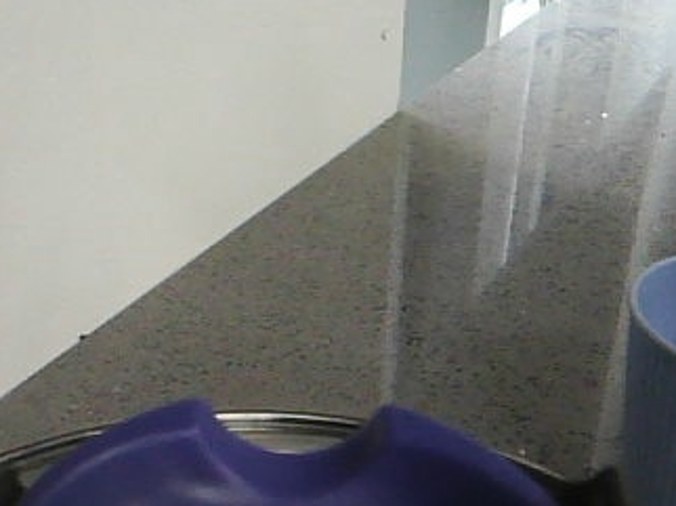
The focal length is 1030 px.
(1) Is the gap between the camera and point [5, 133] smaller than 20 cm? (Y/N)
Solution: N
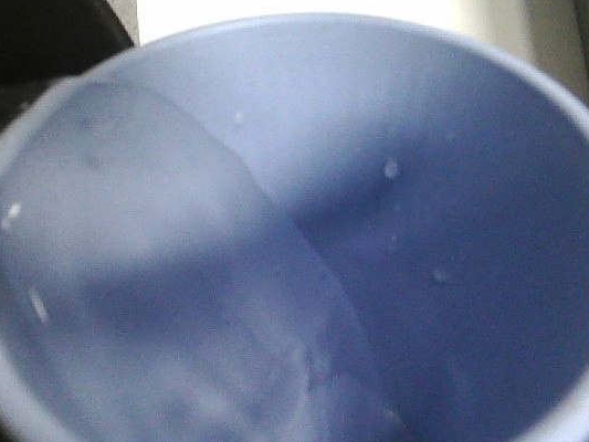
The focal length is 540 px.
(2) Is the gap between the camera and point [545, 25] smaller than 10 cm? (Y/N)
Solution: N
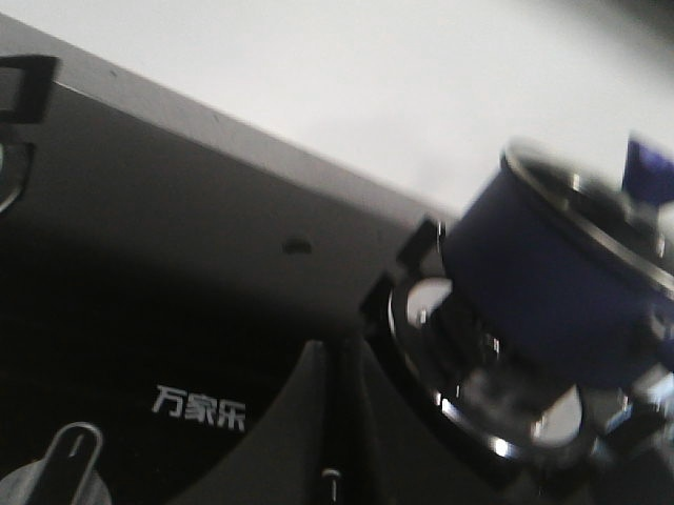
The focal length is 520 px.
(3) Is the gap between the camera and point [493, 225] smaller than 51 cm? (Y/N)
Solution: Y
